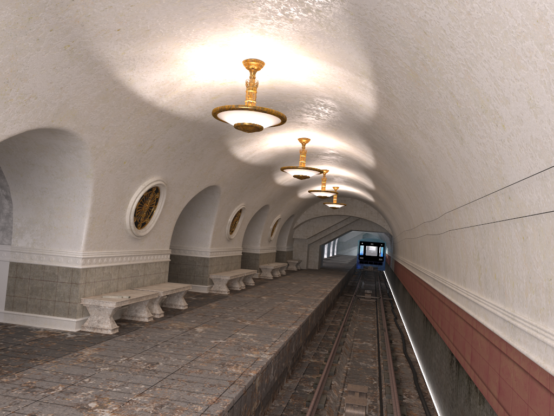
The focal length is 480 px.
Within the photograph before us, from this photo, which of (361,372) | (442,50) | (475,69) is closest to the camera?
(475,69)

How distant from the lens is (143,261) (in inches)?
373

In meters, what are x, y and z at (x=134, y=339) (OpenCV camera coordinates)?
(-2.14, 1.97, 7.20)

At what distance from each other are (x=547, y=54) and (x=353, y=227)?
25504mm

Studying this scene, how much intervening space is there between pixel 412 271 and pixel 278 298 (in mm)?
3842

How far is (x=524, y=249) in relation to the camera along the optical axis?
11.4ft

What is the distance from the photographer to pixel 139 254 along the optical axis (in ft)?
30.6

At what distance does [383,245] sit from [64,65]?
33542 mm

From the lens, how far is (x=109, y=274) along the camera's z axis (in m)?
8.31

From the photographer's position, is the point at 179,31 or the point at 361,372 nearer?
the point at 179,31

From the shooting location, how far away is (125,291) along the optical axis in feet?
28.4

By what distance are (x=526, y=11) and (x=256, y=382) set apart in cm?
503

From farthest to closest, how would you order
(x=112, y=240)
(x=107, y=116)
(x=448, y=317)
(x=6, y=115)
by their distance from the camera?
(x=112, y=240), (x=448, y=317), (x=107, y=116), (x=6, y=115)

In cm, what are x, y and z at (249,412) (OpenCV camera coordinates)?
(-33, 240, 565)

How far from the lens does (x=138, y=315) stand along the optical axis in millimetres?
8661

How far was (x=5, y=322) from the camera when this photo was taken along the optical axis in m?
7.67

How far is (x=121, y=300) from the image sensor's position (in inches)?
300

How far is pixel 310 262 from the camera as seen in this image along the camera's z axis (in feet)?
91.3

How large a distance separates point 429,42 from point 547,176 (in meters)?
1.35

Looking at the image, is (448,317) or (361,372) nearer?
(448,317)

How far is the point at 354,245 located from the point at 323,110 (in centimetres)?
5524

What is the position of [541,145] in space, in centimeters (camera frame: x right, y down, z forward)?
(150, -35, 272)

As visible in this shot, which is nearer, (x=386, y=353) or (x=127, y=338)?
(x=127, y=338)
